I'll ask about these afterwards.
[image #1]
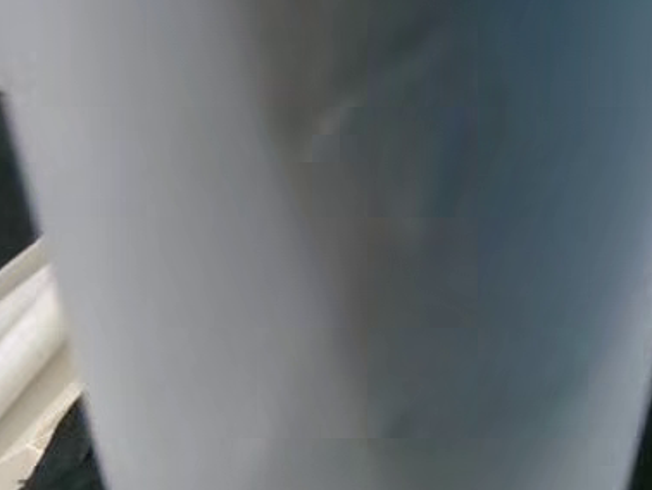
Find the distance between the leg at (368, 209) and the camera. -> 5.3 cm
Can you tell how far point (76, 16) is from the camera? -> 5.4 cm
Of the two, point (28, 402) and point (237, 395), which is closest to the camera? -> point (237, 395)
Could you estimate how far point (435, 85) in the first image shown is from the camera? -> 4.9 cm
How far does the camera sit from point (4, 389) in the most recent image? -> 37.9 cm
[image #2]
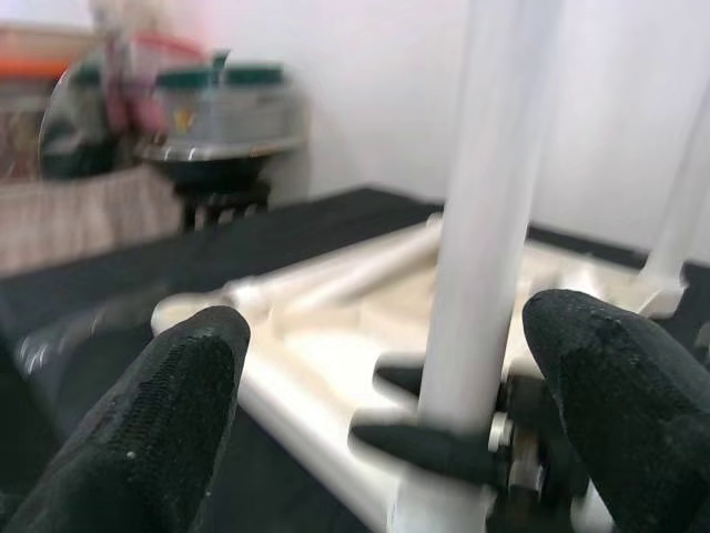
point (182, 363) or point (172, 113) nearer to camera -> point (182, 363)
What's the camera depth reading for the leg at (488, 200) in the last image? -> 16.3 cm
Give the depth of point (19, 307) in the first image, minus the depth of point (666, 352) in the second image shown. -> 34.6 cm
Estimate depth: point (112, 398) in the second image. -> 6.6 cm
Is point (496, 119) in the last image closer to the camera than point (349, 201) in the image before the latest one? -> nope
